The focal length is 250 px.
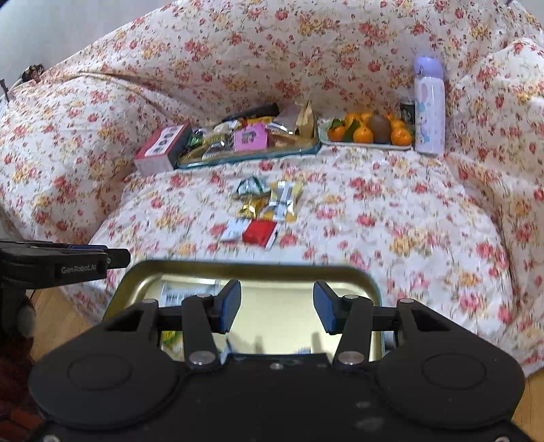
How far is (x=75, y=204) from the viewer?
39.7 cm

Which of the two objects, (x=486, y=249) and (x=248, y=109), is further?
(x=248, y=109)

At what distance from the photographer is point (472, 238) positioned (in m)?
0.261

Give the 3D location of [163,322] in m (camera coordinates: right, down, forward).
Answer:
(-0.042, 0.036, 0.080)

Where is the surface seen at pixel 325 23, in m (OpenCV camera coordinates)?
(0.093, -0.391, 0.377)

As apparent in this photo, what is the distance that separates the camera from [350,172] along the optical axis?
41.3 centimetres

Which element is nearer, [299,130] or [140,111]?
[299,130]

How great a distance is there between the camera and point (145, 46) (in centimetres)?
44.1

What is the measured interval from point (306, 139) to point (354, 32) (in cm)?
25.0

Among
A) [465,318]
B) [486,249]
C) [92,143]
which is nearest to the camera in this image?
[465,318]

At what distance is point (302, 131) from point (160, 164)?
30.7 centimetres

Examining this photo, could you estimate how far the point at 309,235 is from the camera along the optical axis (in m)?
0.328

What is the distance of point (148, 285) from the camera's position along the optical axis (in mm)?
305

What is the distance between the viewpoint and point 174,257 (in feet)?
1.122

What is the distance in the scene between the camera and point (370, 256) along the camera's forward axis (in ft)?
0.941

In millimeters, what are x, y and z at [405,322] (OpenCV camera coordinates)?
(41, 32, 69)

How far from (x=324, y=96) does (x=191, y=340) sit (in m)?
0.582

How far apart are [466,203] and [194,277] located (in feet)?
1.316

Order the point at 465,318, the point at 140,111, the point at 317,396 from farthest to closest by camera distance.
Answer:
the point at 140,111 > the point at 465,318 > the point at 317,396

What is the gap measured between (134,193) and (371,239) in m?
0.495

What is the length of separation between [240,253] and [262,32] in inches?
17.31

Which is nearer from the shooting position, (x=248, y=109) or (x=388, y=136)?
(x=388, y=136)

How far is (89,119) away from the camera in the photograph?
42.6 cm
